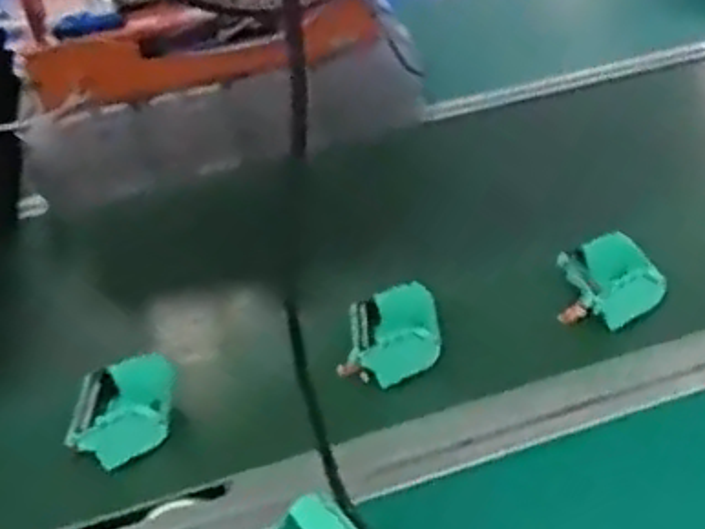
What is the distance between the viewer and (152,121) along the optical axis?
1031 millimetres

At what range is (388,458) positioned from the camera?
0.699m

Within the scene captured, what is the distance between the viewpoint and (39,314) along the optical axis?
1038 millimetres

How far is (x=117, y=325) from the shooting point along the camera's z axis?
34.99 inches

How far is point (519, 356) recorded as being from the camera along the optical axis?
0.962 metres

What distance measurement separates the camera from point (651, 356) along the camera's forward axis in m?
0.739

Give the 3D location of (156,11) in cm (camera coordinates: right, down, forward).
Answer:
(-18.4, -24.4, 101.1)

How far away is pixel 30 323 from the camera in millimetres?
1038

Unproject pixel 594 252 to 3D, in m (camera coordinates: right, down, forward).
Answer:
(0.191, -0.009, 0.788)

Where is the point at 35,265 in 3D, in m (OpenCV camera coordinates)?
(-0.290, -0.002, 1.029)

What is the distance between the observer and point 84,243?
1.042 meters

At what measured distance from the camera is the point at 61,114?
1008 mm
